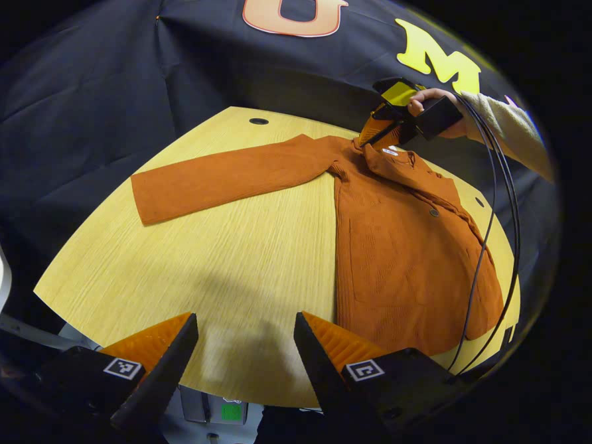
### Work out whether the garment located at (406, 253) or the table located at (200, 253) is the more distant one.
The garment

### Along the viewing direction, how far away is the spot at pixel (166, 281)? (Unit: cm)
17.9 cm

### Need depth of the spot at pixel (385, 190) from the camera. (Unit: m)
0.386 m

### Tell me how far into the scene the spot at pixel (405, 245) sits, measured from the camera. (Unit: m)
0.299 m

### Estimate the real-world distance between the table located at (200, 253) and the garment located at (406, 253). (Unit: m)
0.283 m

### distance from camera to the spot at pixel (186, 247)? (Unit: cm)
21.4 cm

